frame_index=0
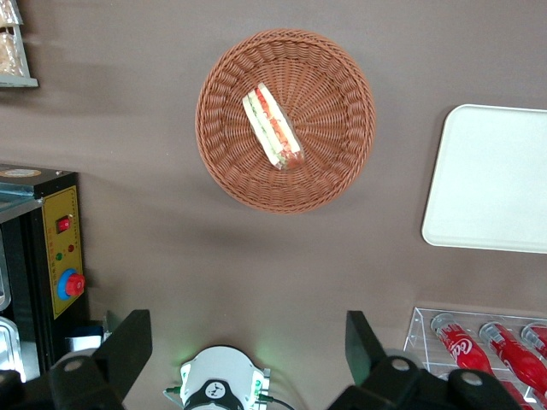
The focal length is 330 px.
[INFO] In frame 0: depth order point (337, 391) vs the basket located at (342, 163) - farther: Point (337, 391)
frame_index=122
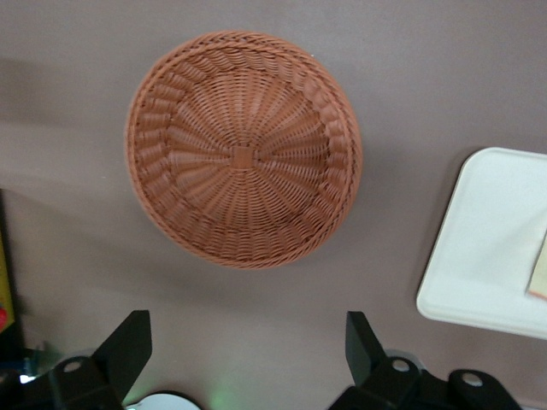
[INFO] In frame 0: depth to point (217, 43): 55.4cm
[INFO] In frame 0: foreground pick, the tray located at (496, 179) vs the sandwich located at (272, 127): The sandwich
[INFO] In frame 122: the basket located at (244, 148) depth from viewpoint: 44.1cm
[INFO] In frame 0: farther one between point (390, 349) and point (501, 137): Point (390, 349)
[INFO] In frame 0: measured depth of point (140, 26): 54.9cm
